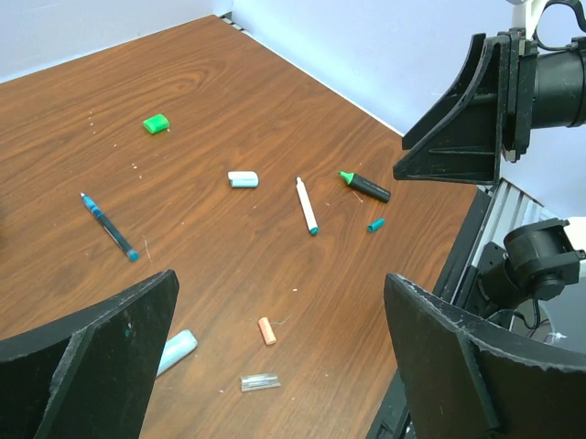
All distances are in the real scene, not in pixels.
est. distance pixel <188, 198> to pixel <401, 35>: 51.8 cm
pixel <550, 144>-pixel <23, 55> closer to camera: pixel <23, 55>
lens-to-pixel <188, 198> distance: 50.4 cm
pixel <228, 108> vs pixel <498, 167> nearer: pixel <498, 167>
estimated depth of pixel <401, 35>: 68.5 cm
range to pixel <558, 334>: 53.7 cm
